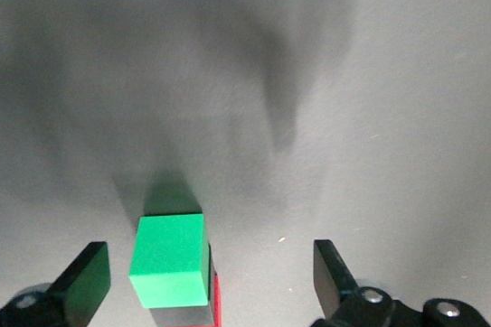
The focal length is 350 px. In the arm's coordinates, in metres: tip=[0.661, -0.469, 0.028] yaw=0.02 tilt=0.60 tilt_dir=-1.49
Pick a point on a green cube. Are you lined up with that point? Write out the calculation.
Green cube: pixel (168, 258)
Spot straight below the gripper: (212, 206)
Offset right in the picture ≈ -0.021 m
Offset up in the picture ≈ 0.000 m
Picture right, in the arm's axes = (cos(yaw), sin(yaw)) = (cos(0.02), sin(0.02)) = (1.000, 0.020)
Picture up, in the arm's axes = (-sin(yaw), cos(yaw)) = (-0.020, 1.000)
Move = offset right × picture right + offset up × picture up = -0.021 × (1.000, 0.020) + 0.000 × (-0.020, 1.000) = (-0.021, 0.000) m
Target = tip + move = (0.661, -0.469) + (-0.021, 0.000) = (0.640, -0.469) m
Length of the move = √((-0.021)² + 0.000²) = 0.021 m
Lined up (within 0.02 m)? 0.021 ≥ 0.02, so no
